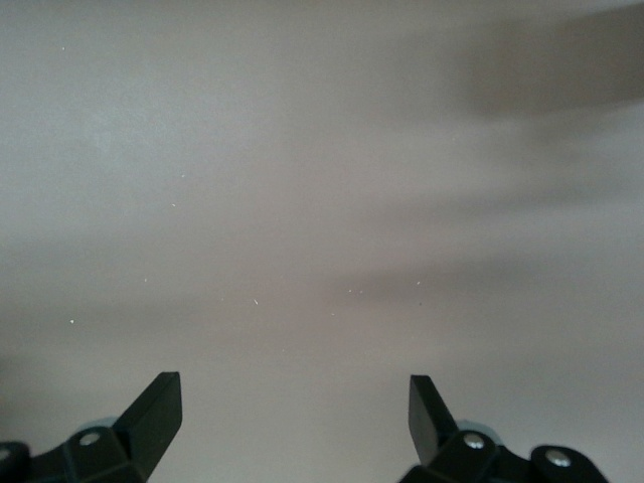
Of the pair point (158,440) and point (141,173), the one farther out is point (141,173).
The vector from point (158,440) to point (495,454) has a length of 10.5 centimeters.
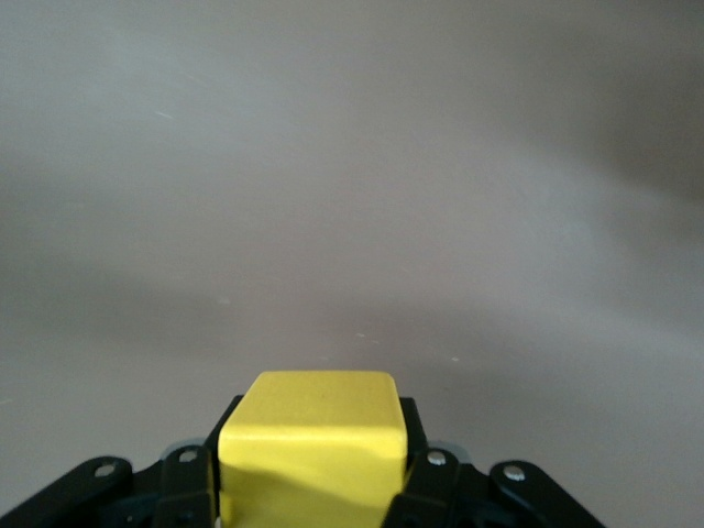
Of the pair point (37,231) and point (363,496), the one farther out is point (37,231).
The vector from point (634,481) to point (363,496) has a length of 37.7 centimeters.
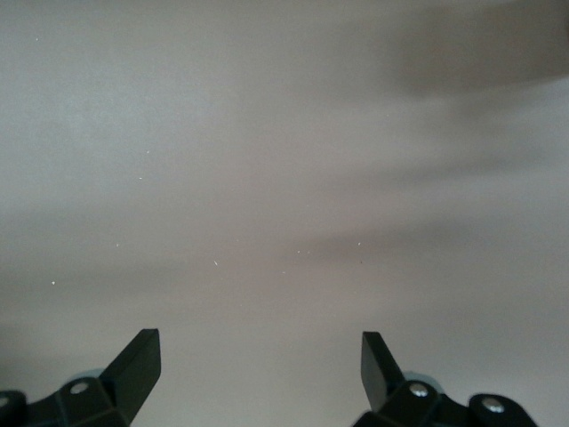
Of the pair point (397,330) and point (363,16), the one farther out is point (397,330).
The vector from point (136,406) to point (363,16) has a length of 42.9 centimeters.
